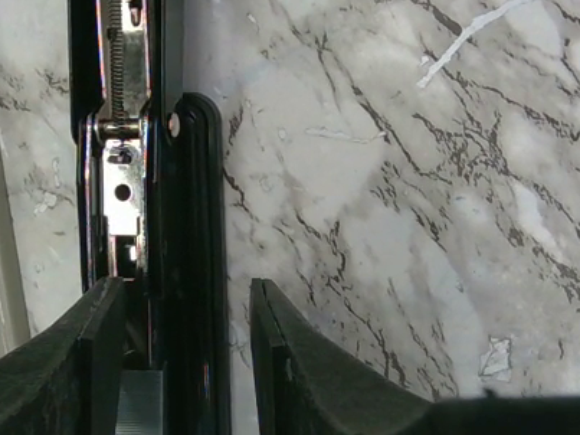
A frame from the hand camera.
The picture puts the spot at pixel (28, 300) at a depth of 184 millimeters.
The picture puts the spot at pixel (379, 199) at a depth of 165 millimeters.
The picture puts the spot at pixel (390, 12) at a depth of 158 millimeters.
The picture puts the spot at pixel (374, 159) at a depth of 164 millimeters.
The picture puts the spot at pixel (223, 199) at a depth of 171 millimeters.
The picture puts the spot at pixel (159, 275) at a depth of 148 millimeters.
